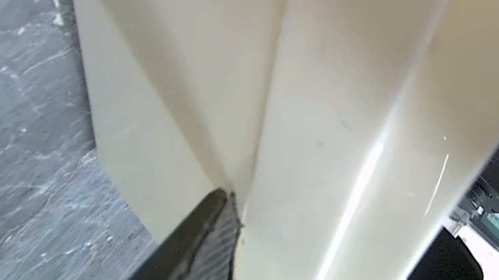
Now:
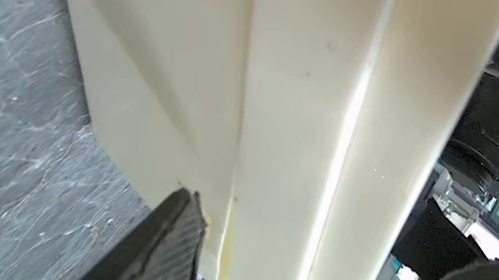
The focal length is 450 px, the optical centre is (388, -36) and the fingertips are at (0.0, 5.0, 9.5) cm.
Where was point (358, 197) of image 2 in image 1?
[364, 248]
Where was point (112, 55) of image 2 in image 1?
[125, 75]
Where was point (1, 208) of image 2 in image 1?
[5, 232]
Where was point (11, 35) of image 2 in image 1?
[24, 71]
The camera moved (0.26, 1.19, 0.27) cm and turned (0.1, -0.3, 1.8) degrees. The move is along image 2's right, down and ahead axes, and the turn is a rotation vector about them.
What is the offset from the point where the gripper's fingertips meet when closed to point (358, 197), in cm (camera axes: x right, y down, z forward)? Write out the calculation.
Match in image 1: (364, 248)
Lens distortion: small
With the camera's turn undone = (364, 248) rotated by (-0.1, 0.3, -1.8) degrees = (375, 250)
Parallax in y = 250 - 197 = 53 px
Pixels from centre = 250 - (-36) = 286 px
Depth = (focal length * move down - pixels from centre * move ahead) / parallax = (450 * 1.19 - 286 * 0.27) / 53 = (535.5 - 77.22) / 53 = 458.28 / 53 = 8.6 cm
Right of the camera: about -0.6 cm
Down from the camera: about 4.2 cm
From the fingertips = (right, down, depth) - fingertips = (-0.6, 4.2, 8.6) - (0.0, 5.0, 9.5) = (-0.6, -0.8, -0.9) cm
Between the fingers? maybe
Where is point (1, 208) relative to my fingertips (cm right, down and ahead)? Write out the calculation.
Match in image 1: (5, 232)
Lens distortion: small
With the camera's turn undone = (5, 232) rotated by (-0.1, 0.3, -1.8) degrees = (17, 244)
Parallax in y = 244 - 208 = 36 px
Pixels from centre = 244 - (-36) = 280 px
Depth = (focal length * move down - pixels from centre * move ahead) / parallax = (450 * 1.19 - 280 * 0.27) / 36 = (535.5 - 75.6) / 36 = 459.9 / 36 = 12.8 cm
Right of the camera: about -11.1 cm
Down from the camera: about 6.6 cm
From the fingertips = (right, down, depth) - fingertips = (-11.1, 6.6, 12.8) - (0.0, 5.0, 9.5) = (-11.1, 1.6, 3.3) cm
Between the fingers? no
